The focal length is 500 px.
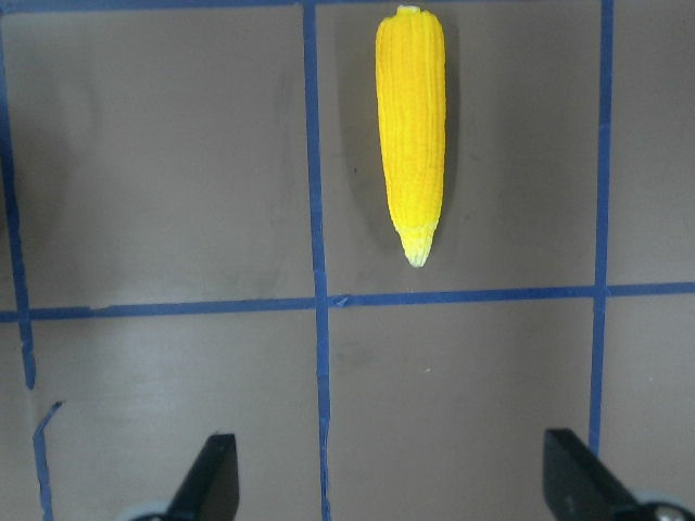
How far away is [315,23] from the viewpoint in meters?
0.39

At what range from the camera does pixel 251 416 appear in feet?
1.42

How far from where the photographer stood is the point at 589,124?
0.41 metres

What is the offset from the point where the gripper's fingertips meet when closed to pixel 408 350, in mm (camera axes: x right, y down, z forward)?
(39, 17, 269)

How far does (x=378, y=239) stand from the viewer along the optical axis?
0.41 m

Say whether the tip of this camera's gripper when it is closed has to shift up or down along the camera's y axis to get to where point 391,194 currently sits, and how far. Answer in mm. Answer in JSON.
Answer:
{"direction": "up", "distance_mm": 108}

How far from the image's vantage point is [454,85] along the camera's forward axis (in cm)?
39.9

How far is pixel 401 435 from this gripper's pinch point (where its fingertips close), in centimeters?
29.7

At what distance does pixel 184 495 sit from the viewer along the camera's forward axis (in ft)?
0.37

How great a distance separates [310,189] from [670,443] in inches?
15.47

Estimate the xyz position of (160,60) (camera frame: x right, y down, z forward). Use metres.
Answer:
(-0.145, -0.156, 0.388)

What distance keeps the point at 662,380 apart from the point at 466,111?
0.29 meters

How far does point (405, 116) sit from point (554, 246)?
0.17 meters

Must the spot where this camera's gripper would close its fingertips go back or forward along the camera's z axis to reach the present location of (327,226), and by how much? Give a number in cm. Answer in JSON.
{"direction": "forward", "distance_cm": 25.1}

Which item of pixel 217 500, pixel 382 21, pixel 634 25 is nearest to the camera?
pixel 217 500

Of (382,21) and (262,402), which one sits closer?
(382,21)

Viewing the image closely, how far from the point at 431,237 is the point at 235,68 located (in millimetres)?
200

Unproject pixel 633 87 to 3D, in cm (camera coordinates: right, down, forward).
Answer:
(22.9, -14.1, 40.3)

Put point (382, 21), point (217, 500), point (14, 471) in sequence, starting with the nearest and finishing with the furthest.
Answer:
point (217, 500)
point (382, 21)
point (14, 471)

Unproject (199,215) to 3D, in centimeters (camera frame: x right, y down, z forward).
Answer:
(-12.1, -3.8, 40.7)

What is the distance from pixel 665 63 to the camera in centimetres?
40.1

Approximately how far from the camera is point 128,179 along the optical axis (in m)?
0.40

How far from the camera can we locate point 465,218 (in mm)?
415

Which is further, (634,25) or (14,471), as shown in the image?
(14,471)

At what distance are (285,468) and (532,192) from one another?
31.6 cm

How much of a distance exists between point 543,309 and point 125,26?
0.41 meters

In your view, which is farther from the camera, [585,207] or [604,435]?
[604,435]
